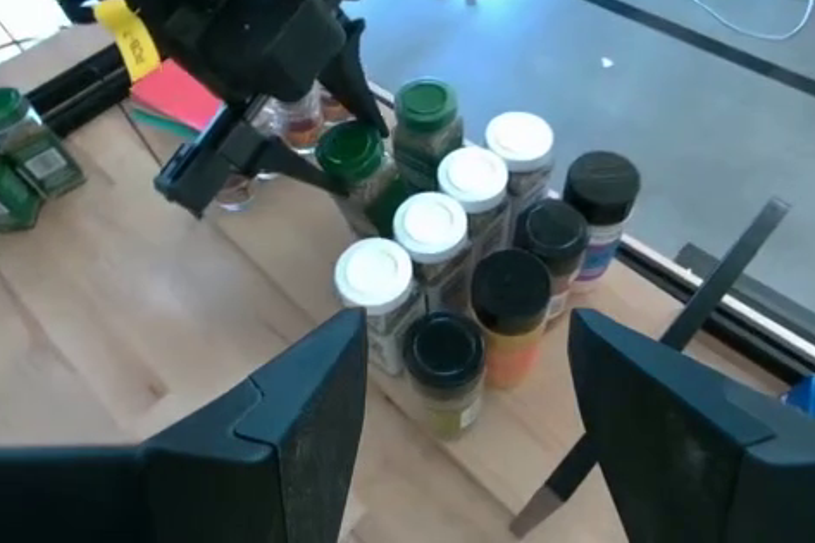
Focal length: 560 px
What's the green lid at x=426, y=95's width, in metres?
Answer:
0.044 m.
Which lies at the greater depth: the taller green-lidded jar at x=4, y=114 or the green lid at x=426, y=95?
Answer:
The taller green-lidded jar.
